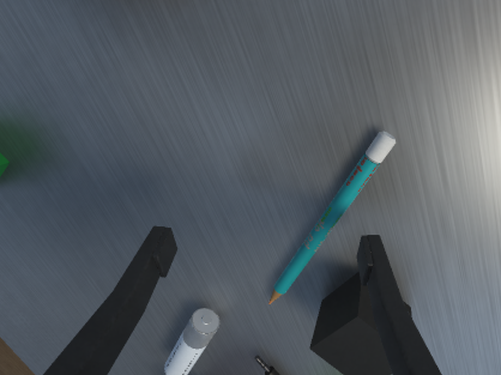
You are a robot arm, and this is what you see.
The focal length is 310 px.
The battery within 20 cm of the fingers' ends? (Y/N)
Y
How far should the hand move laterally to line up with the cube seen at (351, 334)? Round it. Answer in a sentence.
Measured sideways from the fingers, the position of the cube seen at (351, 334) is 4 cm right.
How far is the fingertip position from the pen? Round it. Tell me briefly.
Measured from the fingertips, the pen is 3 cm away.
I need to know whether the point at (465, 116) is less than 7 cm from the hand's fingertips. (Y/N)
N
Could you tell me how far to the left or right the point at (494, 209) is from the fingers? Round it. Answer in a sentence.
Laterally, the point at (494, 209) lies away from the gripper tips by 9 cm right.
